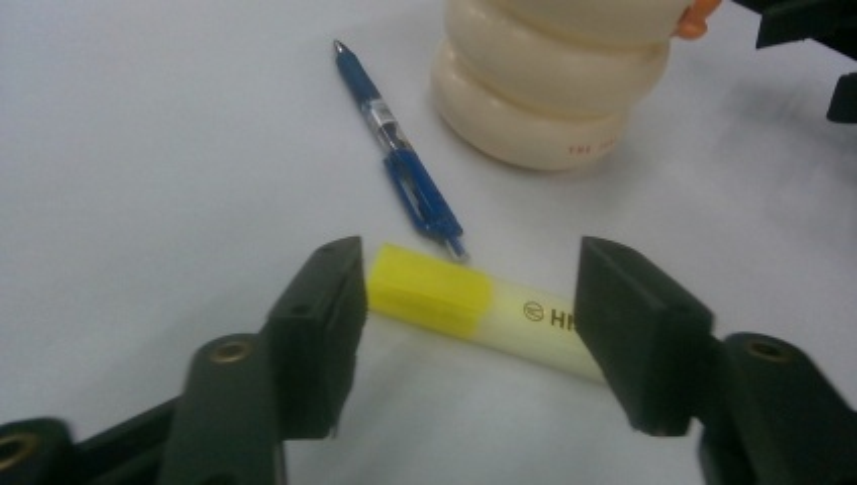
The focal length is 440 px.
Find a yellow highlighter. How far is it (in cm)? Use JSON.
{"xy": [433, 294], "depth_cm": 14.6}
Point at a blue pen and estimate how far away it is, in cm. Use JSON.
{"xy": [429, 213], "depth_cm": 17.5}
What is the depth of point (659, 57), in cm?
17.6
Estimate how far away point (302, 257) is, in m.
0.16
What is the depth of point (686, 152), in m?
0.25
